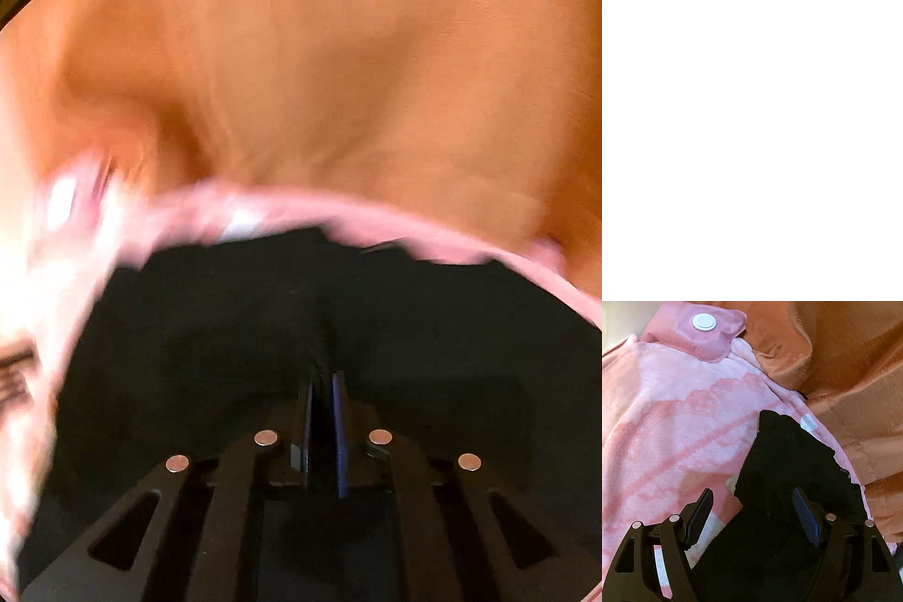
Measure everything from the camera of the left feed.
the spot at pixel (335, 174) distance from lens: 23.6cm
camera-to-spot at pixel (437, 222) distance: 23.2cm
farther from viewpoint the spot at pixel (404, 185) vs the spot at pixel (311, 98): the spot at pixel (404, 185)
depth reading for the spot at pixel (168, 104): 22.9cm
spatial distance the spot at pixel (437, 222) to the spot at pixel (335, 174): 10.2cm
